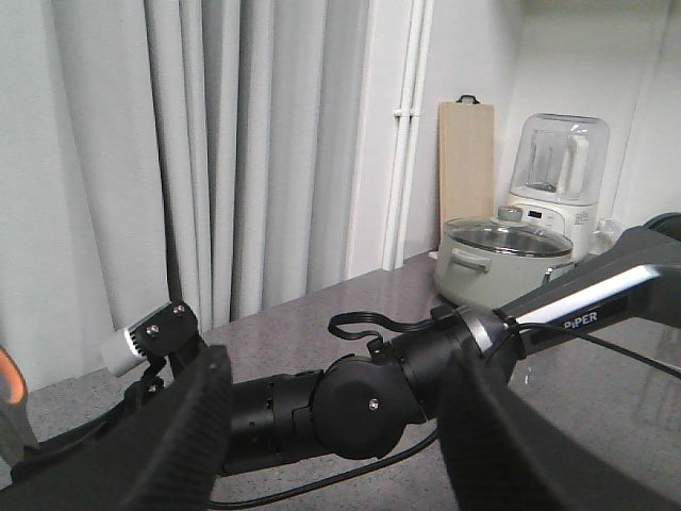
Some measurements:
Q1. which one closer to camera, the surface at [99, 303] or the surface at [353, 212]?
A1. surface at [99, 303]

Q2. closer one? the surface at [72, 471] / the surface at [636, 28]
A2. surface at [72, 471]

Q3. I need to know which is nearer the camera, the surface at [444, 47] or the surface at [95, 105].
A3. surface at [95, 105]

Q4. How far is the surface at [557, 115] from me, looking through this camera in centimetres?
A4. 130.6

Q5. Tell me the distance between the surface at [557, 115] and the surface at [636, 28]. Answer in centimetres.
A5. 26.1

